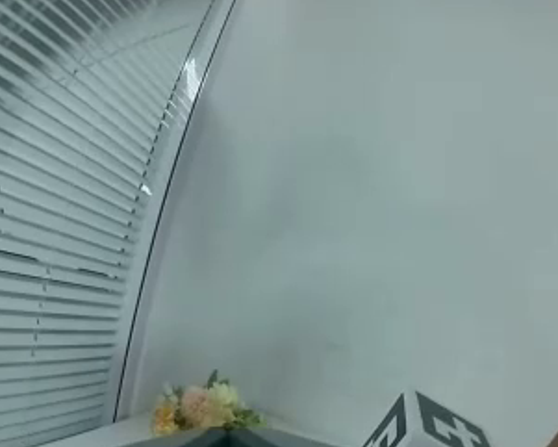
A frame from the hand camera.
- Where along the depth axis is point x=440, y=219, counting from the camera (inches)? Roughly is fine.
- About 24 in.
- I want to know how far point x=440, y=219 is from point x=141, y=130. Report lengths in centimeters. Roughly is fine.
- It comes to 62 cm.
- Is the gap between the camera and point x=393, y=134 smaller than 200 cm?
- yes
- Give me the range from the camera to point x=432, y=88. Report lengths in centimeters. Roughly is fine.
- Close to 71 cm.
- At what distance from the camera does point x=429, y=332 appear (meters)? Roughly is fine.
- 0.54 m or so.
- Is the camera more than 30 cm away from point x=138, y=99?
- yes
